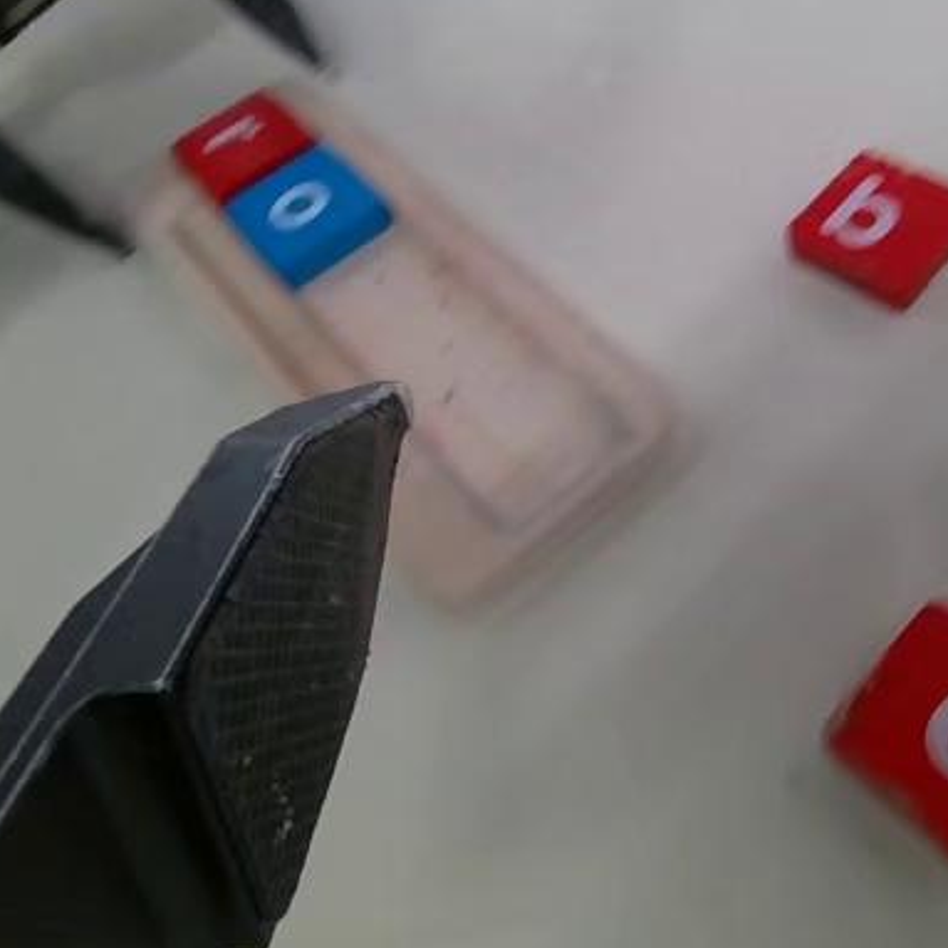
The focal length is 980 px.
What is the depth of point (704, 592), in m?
0.164
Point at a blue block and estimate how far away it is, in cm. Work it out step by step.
Location: (310, 214)
Edge pixels: (257, 249), (360, 181)
Apparent size = sqrt((360 - 257)^2 + (249 - 181)^2) = 123 px
Actual size ≈ 2.9 cm
Depth = focal length * actual size / apparent size = 980 * 2.9 / 123 = 23.1 cm
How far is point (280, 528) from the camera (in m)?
0.071
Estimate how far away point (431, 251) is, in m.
0.223
